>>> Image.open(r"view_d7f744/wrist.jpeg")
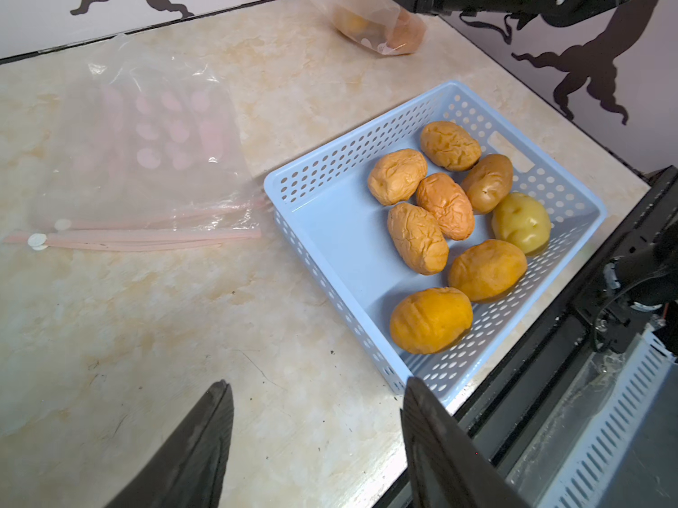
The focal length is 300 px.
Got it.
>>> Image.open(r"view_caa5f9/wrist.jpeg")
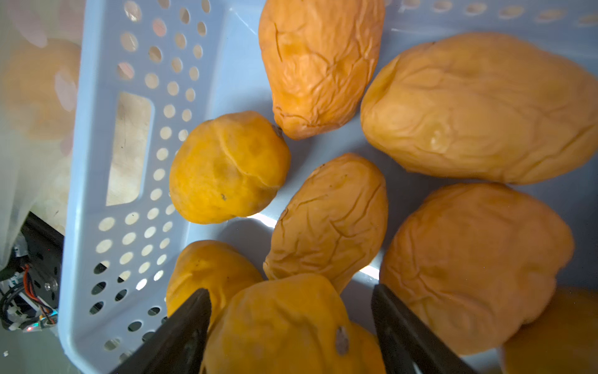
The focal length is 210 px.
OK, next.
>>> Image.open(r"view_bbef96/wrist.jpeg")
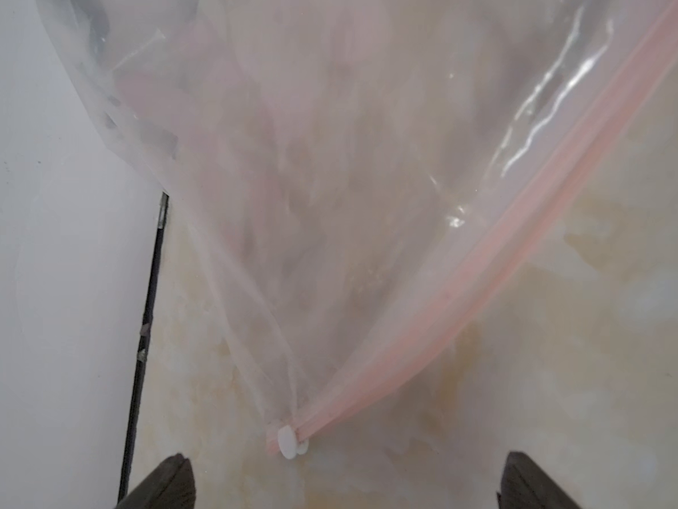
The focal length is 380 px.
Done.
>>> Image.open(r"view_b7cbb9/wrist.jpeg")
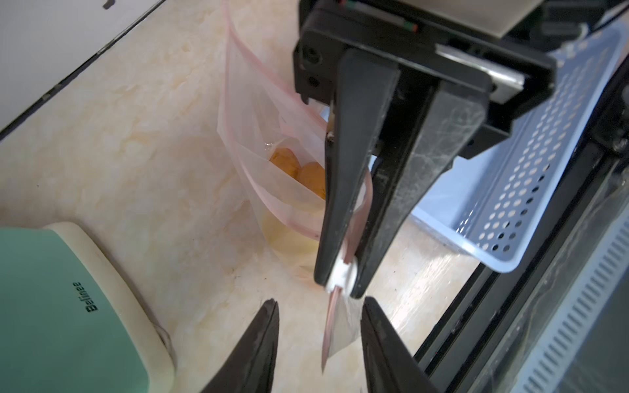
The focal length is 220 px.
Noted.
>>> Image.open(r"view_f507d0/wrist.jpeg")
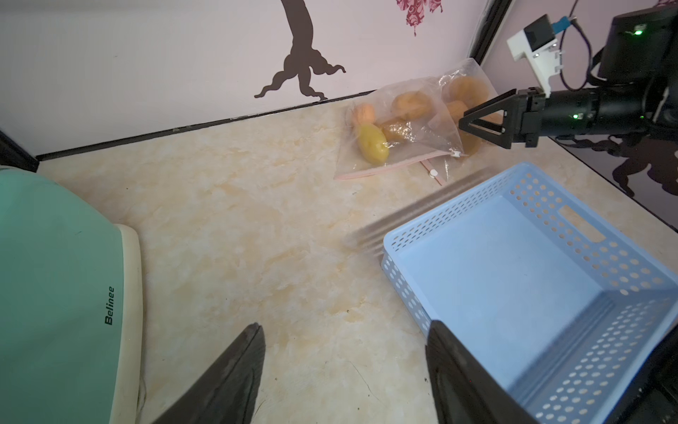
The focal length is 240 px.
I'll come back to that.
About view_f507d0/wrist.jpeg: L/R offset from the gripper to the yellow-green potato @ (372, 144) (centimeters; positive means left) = -6
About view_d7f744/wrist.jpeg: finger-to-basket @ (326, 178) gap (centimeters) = 32
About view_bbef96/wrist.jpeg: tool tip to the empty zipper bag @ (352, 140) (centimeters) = 12
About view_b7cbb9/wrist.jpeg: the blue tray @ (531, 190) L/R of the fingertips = right
